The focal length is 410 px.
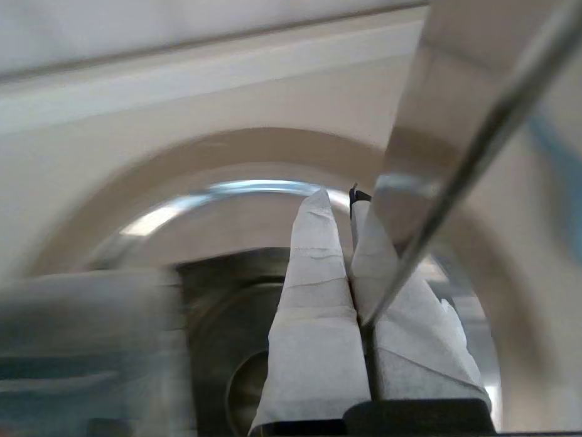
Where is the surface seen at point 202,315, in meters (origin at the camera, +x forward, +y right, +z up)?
(0.232, -0.050, -0.055)

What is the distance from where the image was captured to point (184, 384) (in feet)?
0.716

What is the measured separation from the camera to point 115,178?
0.260 m

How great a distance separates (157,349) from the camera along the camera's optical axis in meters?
0.224

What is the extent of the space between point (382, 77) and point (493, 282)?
161mm

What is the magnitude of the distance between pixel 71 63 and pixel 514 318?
12.73 inches

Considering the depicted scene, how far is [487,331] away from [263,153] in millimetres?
175

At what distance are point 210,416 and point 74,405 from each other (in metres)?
0.068

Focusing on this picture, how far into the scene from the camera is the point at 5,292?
0.232 metres

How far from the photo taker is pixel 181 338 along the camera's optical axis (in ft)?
0.745

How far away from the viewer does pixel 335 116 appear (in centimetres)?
28.0

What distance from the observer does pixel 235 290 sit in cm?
23.7

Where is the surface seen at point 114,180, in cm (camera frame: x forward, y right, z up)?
(25.9, -11.0, 2.4)

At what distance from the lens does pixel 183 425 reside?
0.209 metres

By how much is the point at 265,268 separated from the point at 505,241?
0.503 feet

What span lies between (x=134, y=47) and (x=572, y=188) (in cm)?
31.1

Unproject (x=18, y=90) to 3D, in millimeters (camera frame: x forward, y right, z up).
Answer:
(257, -167, 79)

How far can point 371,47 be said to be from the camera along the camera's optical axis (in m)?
0.288

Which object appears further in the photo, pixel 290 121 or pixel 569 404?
pixel 290 121
